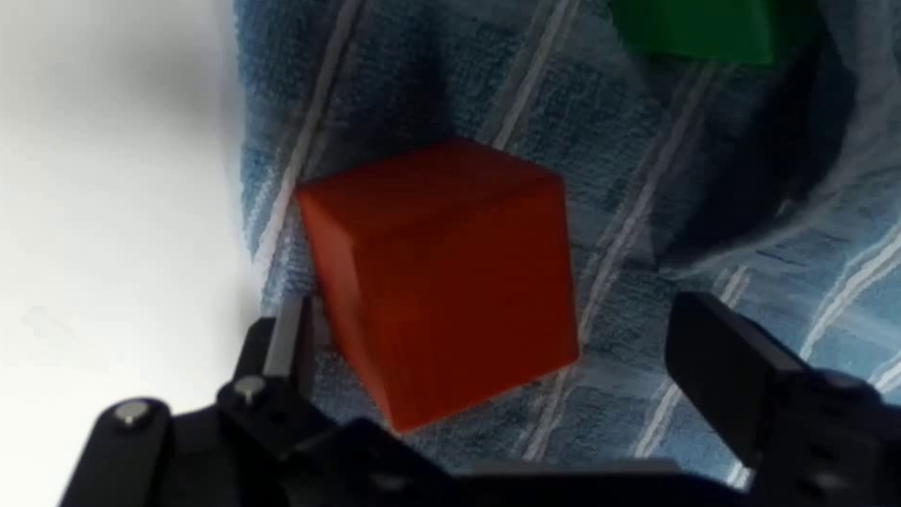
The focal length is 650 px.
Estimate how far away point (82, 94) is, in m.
0.154
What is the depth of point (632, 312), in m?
0.227
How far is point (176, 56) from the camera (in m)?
0.158
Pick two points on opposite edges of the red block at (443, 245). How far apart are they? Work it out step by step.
True span ≈ 6.4 cm
Edges: (417, 152), (486, 399)
Apparent span = √((486 - 417)² + (399 - 152)²) = 256 px
